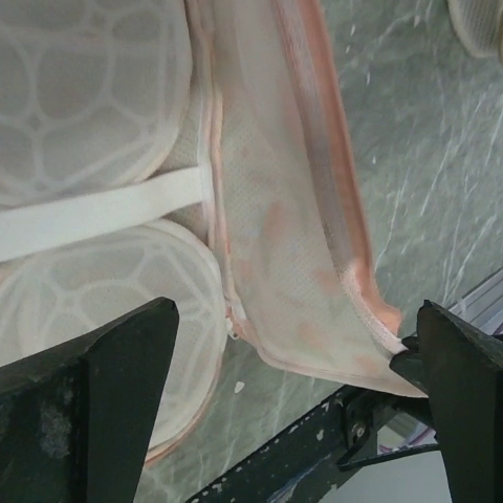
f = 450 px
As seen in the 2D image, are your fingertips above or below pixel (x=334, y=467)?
Above.
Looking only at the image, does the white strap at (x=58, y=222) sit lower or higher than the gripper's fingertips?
Higher.
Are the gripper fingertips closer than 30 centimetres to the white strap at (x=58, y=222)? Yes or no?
Yes.
